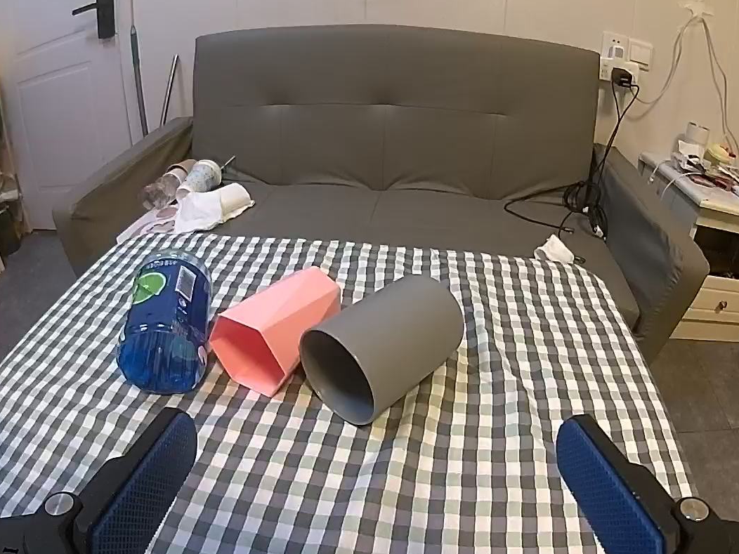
Which way do you tap the blue plastic bottle at pixel (161, 357), left or right in this view, to close the gap between it and the grey round cup?
Right.
Seen from the camera, which direction should I sweep my arm to get from the blue plastic bottle at pixel (161, 357) over to the grey round cup: right or left?
Right.
